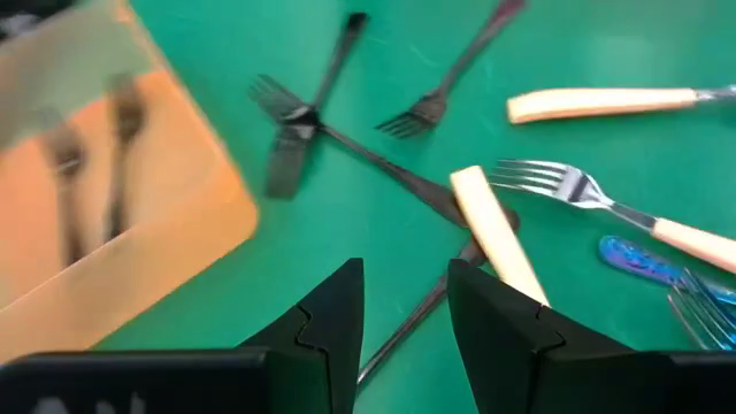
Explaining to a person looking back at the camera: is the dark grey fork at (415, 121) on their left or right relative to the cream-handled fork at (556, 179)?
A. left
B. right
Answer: B.
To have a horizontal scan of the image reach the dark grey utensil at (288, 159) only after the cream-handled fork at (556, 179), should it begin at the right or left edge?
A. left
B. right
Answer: B.
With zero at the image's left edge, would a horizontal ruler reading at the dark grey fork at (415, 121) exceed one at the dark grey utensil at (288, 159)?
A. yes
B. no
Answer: A.
